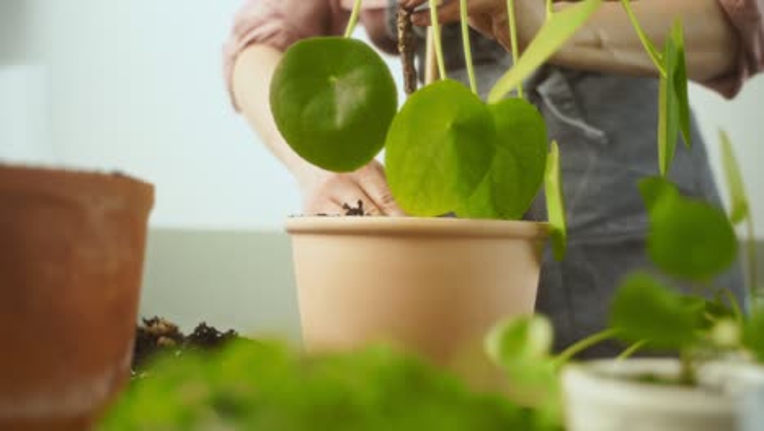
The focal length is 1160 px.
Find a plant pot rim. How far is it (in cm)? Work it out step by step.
Position in the image: (417, 226)
Edge pixels: (286, 222), (547, 229)
Apparent span = √((547 − 286)² + (229 − 222)²) = 261 px
Physical span ≈ 17.6 cm
Depth = focal length × physical span ÷ apparent span = 1160 × 17.6 ÷ 261 = 78.2 cm
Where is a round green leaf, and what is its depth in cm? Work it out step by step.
Position in the image: (439, 149)
Edge pixels: (415, 214), (461, 84)
Apparent span = √((461 − 415)² + (214 − 84)²) = 138 px
Physical span ≈ 9.4 cm
Depth = focal length × physical span ÷ apparent span = 1160 × 9.4 ÷ 138 = 79.0 cm
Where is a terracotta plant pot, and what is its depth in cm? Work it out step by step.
Position in the image: (413, 283)
Edge pixels: (296, 279), (534, 289)
Apparent span = √((534 − 296)² + (289 − 279)²) = 238 px
Physical span ≈ 16.3 cm
Depth = focal length × physical span ÷ apparent span = 1160 × 16.3 ÷ 238 = 79.4 cm
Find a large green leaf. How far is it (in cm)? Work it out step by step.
Position in the image: (333, 102)
Edge pixels: (310, 39), (356, 167)
Apparent span = √((356 − 310)² + (167 − 39)²) = 136 px
Physical span ≈ 9.6 cm
Depth = focal length × physical span ÷ apparent span = 1160 × 9.6 ÷ 136 = 81.9 cm
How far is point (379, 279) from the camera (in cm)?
79.0
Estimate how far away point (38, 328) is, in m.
0.616
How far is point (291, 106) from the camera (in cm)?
82.7
